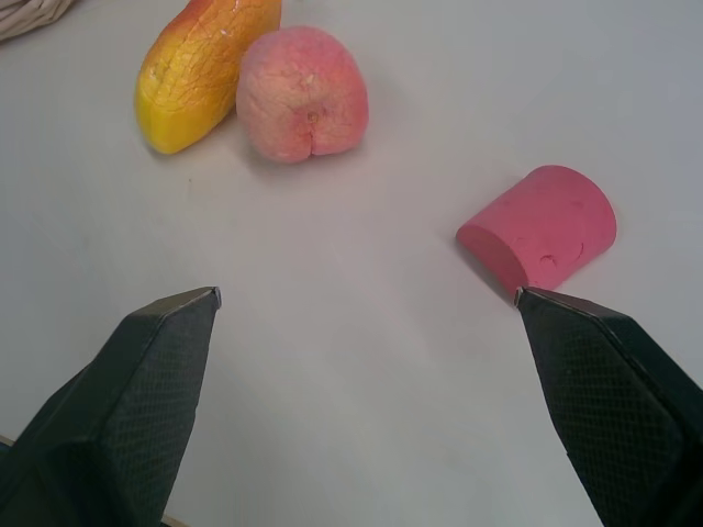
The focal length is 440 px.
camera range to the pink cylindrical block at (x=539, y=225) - 17.8 cm.
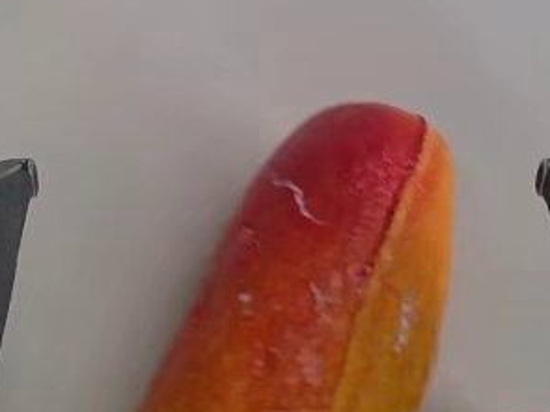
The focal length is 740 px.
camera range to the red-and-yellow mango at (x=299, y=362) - 12.1 cm.
